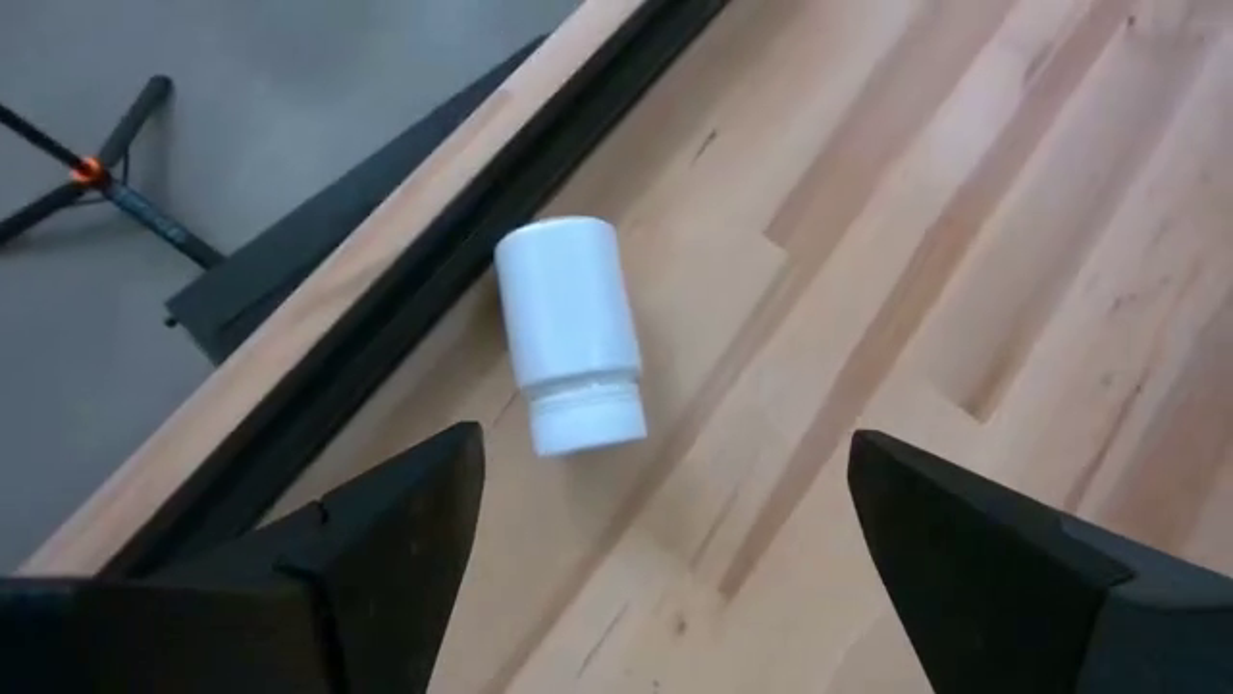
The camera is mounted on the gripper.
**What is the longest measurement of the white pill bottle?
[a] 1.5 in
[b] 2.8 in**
[b] 2.8 in

